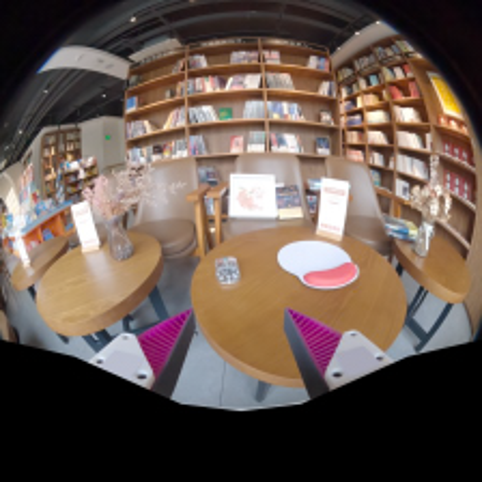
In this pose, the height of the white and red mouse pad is 0.8 inches.
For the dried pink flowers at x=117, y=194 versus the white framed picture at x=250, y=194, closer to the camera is the dried pink flowers.
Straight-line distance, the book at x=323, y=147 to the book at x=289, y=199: 53.7 inches.
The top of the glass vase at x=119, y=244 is 5.8 inches above the work surface.
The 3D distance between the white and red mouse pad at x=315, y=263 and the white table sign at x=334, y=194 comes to 10.7 inches.
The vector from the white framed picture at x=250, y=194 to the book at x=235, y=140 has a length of 51.2 inches.
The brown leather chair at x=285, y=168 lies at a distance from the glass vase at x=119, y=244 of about 43.1 inches.
